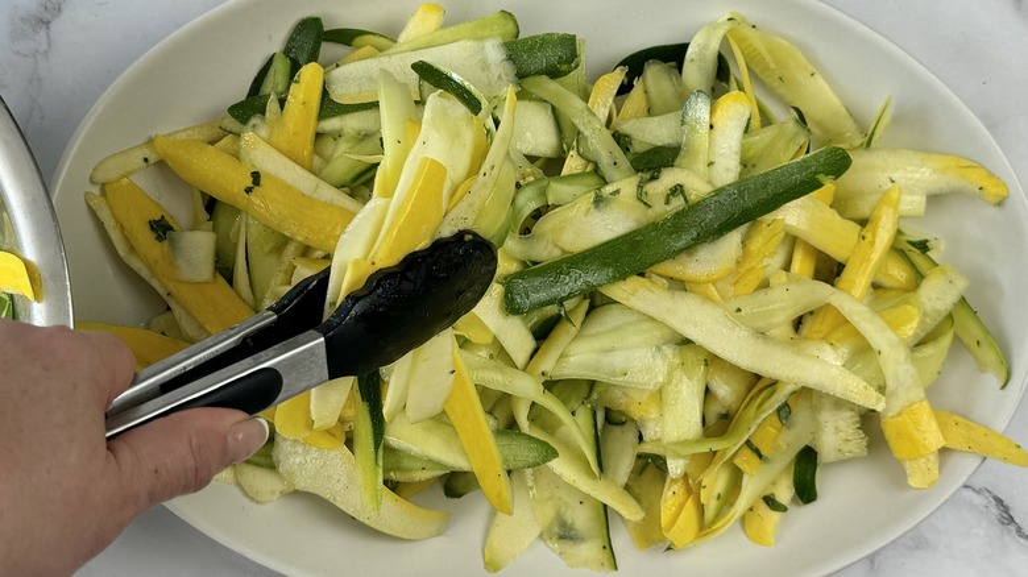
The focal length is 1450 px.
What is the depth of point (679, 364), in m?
0.625
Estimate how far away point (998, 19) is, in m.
0.727
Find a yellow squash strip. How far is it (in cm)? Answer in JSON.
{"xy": [741, 340], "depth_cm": 60.9}
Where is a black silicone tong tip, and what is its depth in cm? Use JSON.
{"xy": [409, 303], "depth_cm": 50.1}
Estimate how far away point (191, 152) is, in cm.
61.0
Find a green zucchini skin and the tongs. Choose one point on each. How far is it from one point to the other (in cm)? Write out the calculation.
Green zucchini skin: pixel (672, 233), depth ≈ 59.6 cm
Tongs: pixel (315, 339), depth ≈ 48.7 cm
Difference across the image ≈ 13.8 cm
Depth difference = 59.6 − 48.7 = 10.9 cm
Distance = √(difference across the image² + depth difference²) = √(13.8² + 10.9²) = 17.6 cm
